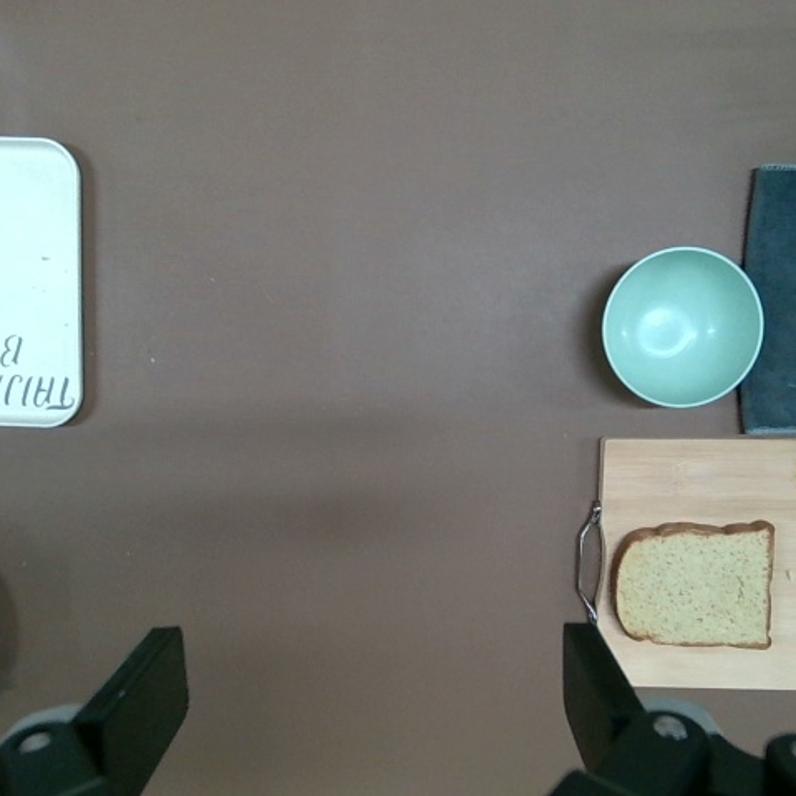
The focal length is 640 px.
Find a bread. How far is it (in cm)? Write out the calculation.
Pixel: (692, 584)
Edge pixels: (612, 584), (770, 584)
Span in pixels = 770 - 612 = 158 px
Physical span ≈ 13.9 cm
Distance from the camera = focal length * physical span / span in pixels = 640 * 13.9 / 158 = 56.3 cm
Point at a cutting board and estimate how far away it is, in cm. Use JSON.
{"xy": [715, 481], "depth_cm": 58.7}
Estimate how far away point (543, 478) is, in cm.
60.2
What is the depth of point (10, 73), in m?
0.59
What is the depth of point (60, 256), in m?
0.60
